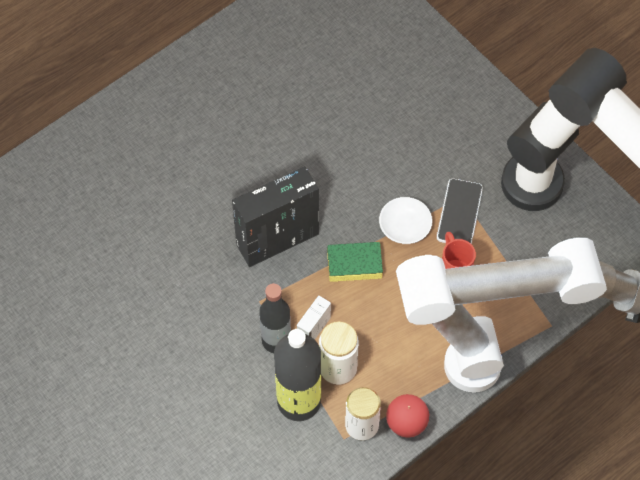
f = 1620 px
For this photo, is the point at column 410, row 330 or the point at column 499, row 402 closer to the camera?
point at column 410, row 330
Would the bowl at column 405, row 220 be more than 20 feet from the camera in this shot?
No.
How far is the sponge at column 354, row 261 from where the picture was taken? I need it in feet.
10.9
Give me the direct distance from the box at column 315, row 318 to the bowl at column 405, row 220. I need it in feet.
1.1
